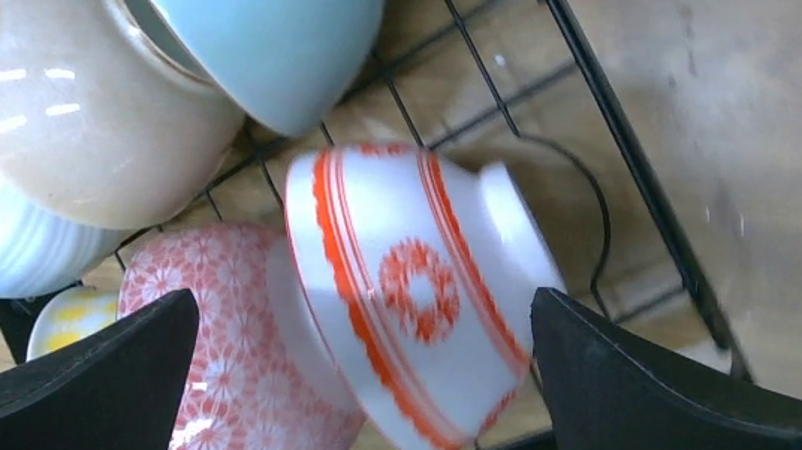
The pink floral bowl at <270, 419> left of the gripper?
Yep.
The yellow-flowered bowl at <80, 311> left of the gripper?
Yep.
Could you estimate how far the pink floral bowl at <270, 419> is from the camera?
0.183 meters.
Would moving the gripper 0.02 meters in its pointing direction leave it still before the yellow-flowered bowl at <80, 311>?
Yep.
